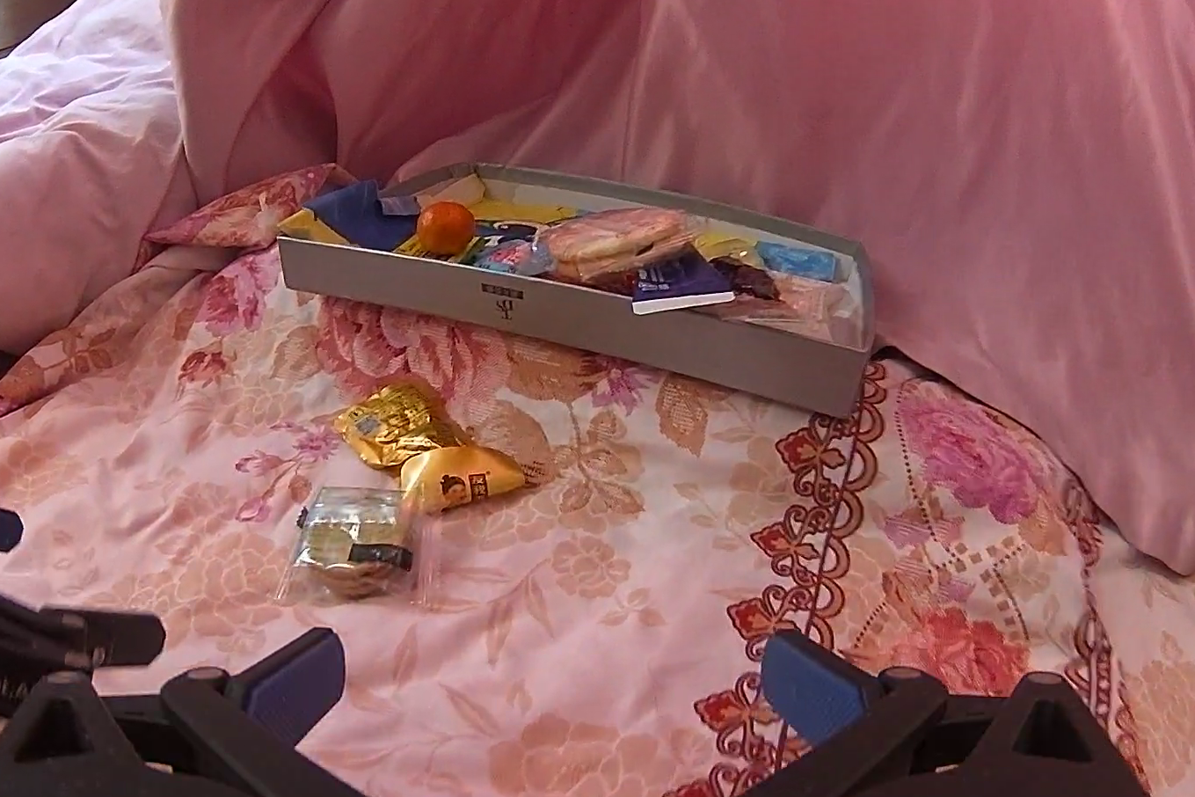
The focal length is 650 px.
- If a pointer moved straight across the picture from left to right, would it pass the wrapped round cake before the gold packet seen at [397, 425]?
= no
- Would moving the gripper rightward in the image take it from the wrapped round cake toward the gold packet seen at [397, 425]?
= no
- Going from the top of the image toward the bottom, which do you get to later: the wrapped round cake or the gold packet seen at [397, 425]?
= the gold packet
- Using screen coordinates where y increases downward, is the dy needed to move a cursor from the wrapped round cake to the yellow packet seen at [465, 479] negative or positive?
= positive
